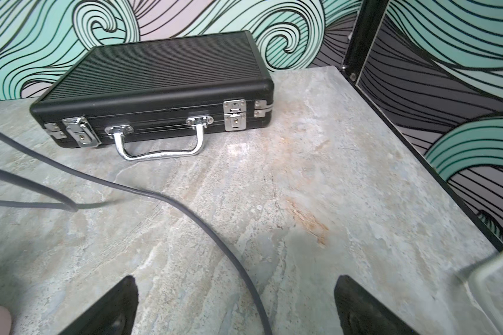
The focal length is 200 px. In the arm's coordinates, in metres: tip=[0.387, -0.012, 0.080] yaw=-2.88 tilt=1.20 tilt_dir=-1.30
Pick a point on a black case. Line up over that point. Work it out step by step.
Black case: at (142, 85)
Spot straight below the gripper: (235, 318)
Offset right in the image ≈ -0.116 m
Offset up in the image ≈ 0.224 m
Image right, in the arm's axes = (cos(yaw), sin(yaw)) = (cos(-2.88), sin(-2.88)) = (-0.966, -0.259)
Image up, in the arm's axes = (-sin(yaw), cos(yaw)) = (0.259, -0.966)
Move = offset right × image right + offset up × image up = -0.116 × (-0.966, -0.259) + 0.224 × (0.259, -0.966) = (0.170, -0.186) m
Target = tip + move = (0.387, -0.012) + (0.170, -0.186) = (0.557, -0.198) m
Length of the move = √(0.170² + (-0.186)²) = 0.252 m
Lined up already (within 0.02 m)? 0.252 ≥ 0.02, so no
